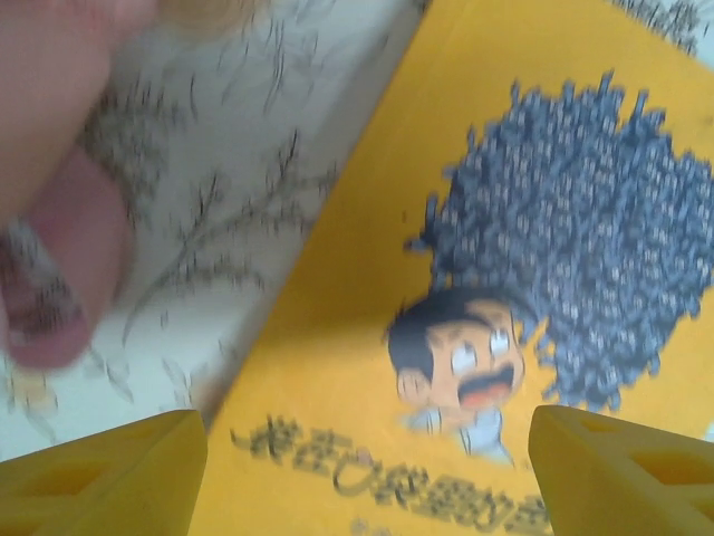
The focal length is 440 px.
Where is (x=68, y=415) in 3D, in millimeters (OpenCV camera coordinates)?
(-98, 49, 144)

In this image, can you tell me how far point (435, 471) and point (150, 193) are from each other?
0.125 metres

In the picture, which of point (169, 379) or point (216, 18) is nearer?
point (216, 18)

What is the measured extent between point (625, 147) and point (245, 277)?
0.385 ft

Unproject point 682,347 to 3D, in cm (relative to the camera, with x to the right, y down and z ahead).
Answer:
(10.1, 2.5, 13.5)

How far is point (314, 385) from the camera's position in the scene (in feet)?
0.437

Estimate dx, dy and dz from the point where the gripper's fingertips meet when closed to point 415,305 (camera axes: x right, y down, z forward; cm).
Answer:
(1.4, -2.3, 3.5)

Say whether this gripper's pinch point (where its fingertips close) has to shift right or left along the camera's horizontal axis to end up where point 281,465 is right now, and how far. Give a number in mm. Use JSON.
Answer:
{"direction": "left", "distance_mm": 27}

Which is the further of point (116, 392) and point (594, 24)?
point (116, 392)

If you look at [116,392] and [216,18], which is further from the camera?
[116,392]

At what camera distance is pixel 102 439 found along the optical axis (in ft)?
0.252

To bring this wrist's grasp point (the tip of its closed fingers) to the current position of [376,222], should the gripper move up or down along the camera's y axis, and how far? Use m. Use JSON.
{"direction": "up", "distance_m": 0.047}

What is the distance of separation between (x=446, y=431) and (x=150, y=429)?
0.091 meters

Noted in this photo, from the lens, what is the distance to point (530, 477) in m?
0.142

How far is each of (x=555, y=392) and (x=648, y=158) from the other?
7.5 cm

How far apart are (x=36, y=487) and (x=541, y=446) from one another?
9.1 centimetres

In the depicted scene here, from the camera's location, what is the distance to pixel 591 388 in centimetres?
13.7

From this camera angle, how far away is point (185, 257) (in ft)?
0.441

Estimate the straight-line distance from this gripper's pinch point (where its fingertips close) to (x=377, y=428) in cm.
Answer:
4.6

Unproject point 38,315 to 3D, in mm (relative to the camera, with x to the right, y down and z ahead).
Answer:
(-101, 15, 135)

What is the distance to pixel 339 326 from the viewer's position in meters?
0.130

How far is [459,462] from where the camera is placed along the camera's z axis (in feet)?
0.463

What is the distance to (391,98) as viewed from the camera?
0.118 meters

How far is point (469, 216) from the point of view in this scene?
0.124 meters

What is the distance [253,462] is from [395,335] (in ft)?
0.203
